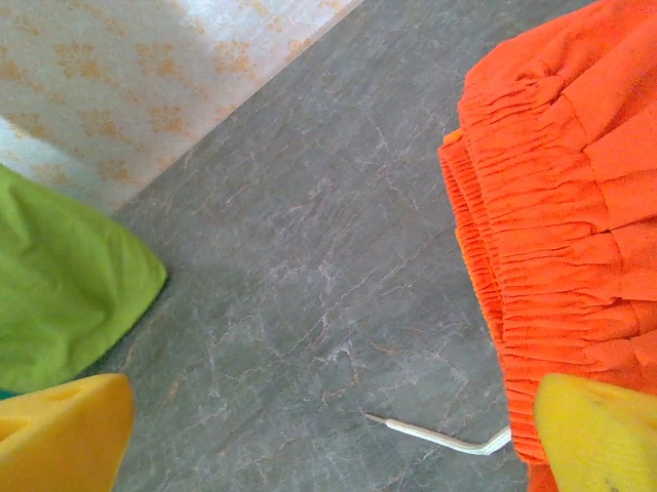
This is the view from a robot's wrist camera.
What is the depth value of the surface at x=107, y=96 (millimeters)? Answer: 542 millimeters.
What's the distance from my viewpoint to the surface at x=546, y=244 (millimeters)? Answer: 154 millimeters.
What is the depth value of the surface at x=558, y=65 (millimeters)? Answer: 172 millimeters.
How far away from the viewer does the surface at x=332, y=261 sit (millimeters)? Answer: 332 millimeters.
